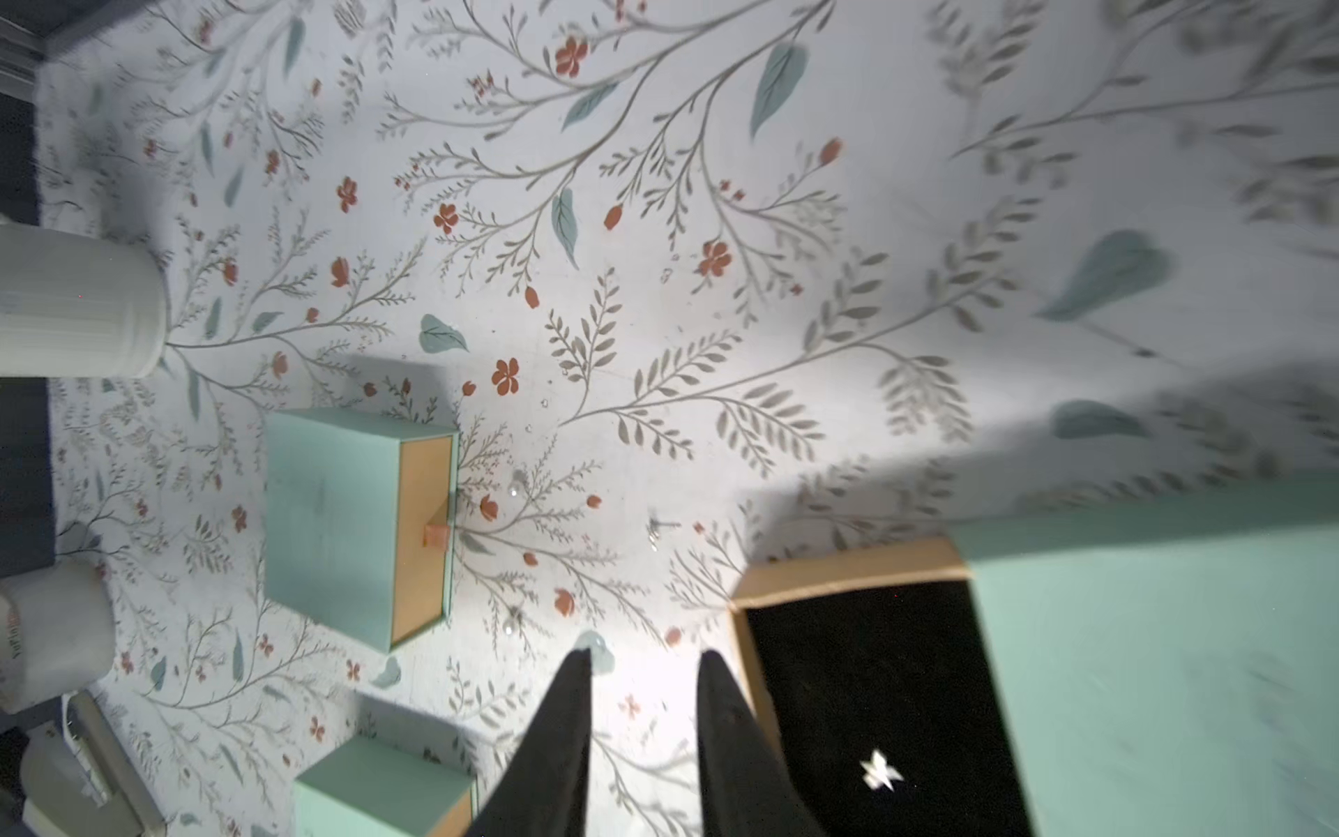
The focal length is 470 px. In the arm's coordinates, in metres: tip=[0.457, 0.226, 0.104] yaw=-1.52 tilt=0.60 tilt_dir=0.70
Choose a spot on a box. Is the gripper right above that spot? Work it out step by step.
Box: at (360, 486)
Where the gripper would land: (743, 555)
Gap right in the picture ≈ -0.160 m
Gap up in the picture ≈ 0.019 m
Picture right, in the arm's axes = (cos(yaw), sin(yaw)) = (cos(-1.52), sin(-1.52)) = (0.051, -0.999)
Picture up, in the arm's axes = (-sin(yaw), cos(yaw)) = (0.999, 0.051)
Move = gap right × picture right + gap up × picture up = -0.160 × (0.051, -0.999) + 0.019 × (0.999, 0.051) = (0.011, 0.161) m
New position = tip + move = (0.457, 0.226) + (0.011, 0.161) = (0.468, 0.387) m
Length of the move = √(0.011² + 0.161²) = 0.161 m
Lined up (within 0.02 m)? 0.161 ≥ 0.02, so no
